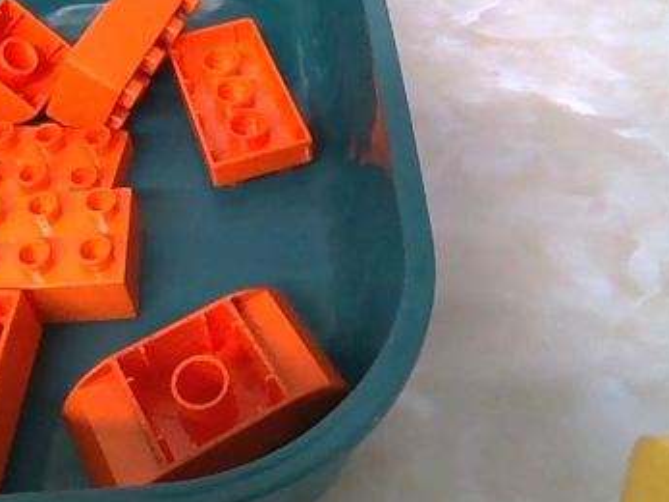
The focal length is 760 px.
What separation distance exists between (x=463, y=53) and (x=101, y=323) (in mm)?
159

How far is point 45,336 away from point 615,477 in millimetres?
147

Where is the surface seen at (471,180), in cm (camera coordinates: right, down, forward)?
(4.2, -2.2, 24.1)

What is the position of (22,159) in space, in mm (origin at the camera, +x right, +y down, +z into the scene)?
(-97, -28, 225)

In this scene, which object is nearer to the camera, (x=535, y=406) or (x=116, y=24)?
(x=535, y=406)

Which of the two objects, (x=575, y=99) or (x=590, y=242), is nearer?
(x=590, y=242)

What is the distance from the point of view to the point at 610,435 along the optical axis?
195 millimetres

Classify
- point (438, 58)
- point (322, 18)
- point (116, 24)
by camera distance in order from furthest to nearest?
1. point (438, 58)
2. point (322, 18)
3. point (116, 24)

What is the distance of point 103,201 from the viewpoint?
0.672ft

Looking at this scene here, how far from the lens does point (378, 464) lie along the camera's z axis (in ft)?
0.620

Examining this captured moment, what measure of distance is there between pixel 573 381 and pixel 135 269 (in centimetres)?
11.9

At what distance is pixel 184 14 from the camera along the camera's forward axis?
278 millimetres

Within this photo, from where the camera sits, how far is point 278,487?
0.397 feet

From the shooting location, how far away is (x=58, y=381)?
0.195 meters

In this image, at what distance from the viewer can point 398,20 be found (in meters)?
0.285

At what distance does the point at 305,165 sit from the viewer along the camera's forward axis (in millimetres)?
236

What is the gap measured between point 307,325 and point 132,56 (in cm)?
9.8

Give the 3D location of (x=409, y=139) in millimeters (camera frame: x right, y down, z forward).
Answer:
(16, -23, 161)

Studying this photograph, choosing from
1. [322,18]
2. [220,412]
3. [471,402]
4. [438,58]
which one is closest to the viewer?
[220,412]

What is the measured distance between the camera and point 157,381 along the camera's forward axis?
0.178 meters

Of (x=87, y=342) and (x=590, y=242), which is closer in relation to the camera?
(x=87, y=342)

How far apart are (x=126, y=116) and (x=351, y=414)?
14.7cm
